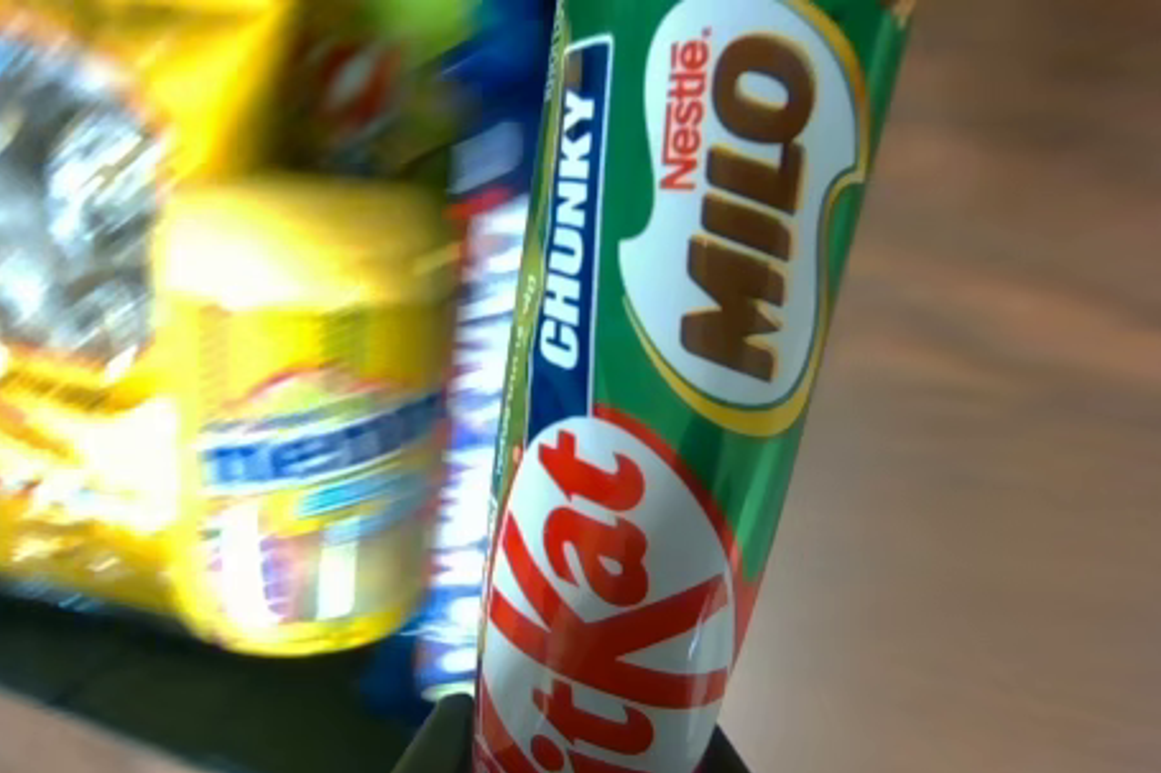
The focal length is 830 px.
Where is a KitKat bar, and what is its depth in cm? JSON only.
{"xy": [713, 93], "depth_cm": 5.3}
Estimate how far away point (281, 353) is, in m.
0.152
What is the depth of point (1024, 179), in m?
0.172
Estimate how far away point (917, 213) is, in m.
0.179
